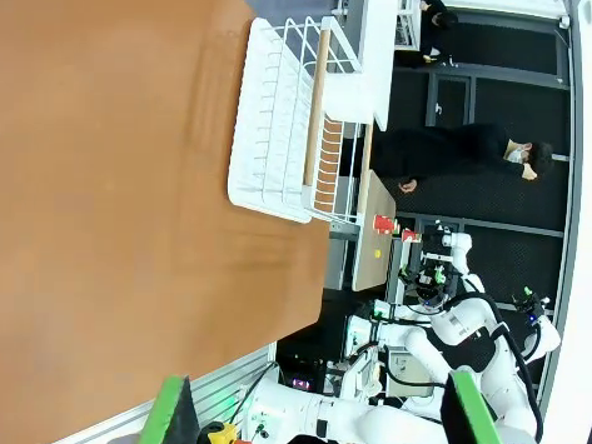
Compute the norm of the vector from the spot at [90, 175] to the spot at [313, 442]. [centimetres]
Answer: 229.7
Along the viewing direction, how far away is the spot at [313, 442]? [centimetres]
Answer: 231.2
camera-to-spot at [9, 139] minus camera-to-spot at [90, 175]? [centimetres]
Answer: -10.1
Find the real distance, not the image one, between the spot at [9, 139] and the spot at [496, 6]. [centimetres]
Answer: 522.5
